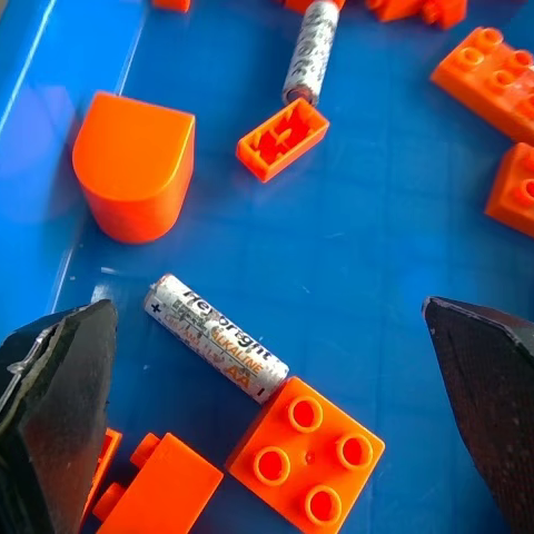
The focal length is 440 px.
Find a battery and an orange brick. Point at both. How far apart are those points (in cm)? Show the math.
Battery: pixel (215, 337), depth ≈ 12.5 cm
Orange brick: pixel (307, 454), depth ≈ 11.1 cm
Offset in the image plane ≈ 3.6 cm
Depth offset = 12.5 - 11.1 = 1.4 cm
Distance = sqrt(offset in the image plane^2 + depth offset^2) = sqrt(3.6^2 + 1.4^2) = 3.9 cm
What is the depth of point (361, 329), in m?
0.141
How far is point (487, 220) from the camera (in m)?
0.158
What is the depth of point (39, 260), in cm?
12.1
